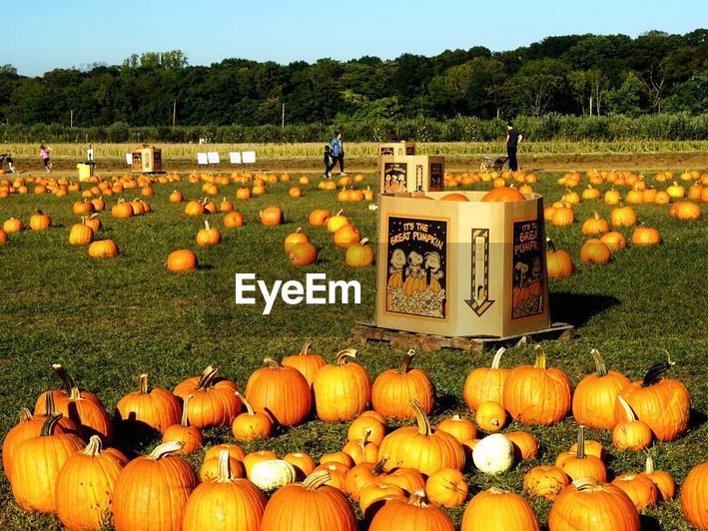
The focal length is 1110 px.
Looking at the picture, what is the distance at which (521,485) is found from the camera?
21.6ft

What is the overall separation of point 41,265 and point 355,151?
39904 millimetres

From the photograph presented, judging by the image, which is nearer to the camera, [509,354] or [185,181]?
[509,354]

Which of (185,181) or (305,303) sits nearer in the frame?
(305,303)

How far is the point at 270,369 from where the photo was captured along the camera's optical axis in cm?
816

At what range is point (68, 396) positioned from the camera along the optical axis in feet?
24.9

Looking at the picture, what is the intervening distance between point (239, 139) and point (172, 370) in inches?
2560

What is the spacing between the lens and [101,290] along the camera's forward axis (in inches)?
581

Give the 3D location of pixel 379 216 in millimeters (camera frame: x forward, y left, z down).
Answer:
(10792, -254, -479)

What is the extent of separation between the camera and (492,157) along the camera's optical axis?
41865 millimetres

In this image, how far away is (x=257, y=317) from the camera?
41.3 feet

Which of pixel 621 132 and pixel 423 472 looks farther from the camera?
pixel 621 132

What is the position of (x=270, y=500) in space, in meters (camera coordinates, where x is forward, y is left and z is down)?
(5.63, 0.42, 1.19)

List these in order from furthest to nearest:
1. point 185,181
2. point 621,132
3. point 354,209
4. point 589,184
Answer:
point 621,132, point 185,181, point 589,184, point 354,209

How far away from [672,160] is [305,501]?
41.0 metres

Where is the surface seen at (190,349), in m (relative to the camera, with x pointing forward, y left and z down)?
(10.81, 1.58, 0.82)

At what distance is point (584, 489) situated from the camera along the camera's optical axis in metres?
5.48

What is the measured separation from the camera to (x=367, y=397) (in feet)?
26.9

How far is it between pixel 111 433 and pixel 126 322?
5.09 meters

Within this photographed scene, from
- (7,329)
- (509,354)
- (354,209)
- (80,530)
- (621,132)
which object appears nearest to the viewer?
(80,530)

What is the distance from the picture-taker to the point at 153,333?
1180cm

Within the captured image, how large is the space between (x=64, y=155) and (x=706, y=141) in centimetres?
3344

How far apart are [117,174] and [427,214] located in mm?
35715
